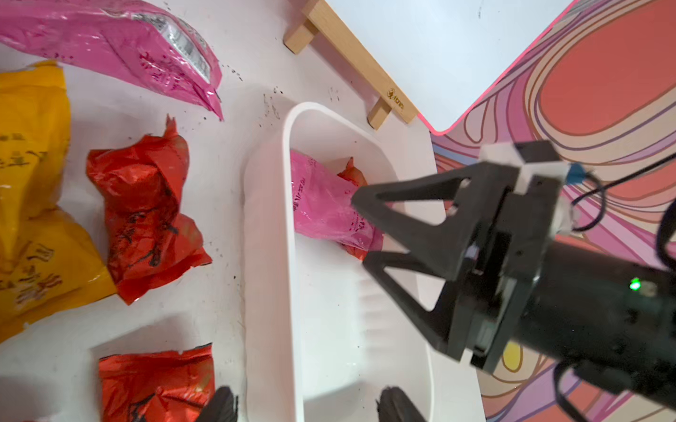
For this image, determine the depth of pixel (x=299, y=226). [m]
0.241
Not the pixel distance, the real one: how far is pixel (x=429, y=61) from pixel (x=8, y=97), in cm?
40.9
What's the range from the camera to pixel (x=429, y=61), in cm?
41.6
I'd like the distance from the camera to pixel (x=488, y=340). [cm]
18.4
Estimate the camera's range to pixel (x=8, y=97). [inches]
4.1
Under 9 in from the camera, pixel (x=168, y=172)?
Yep.
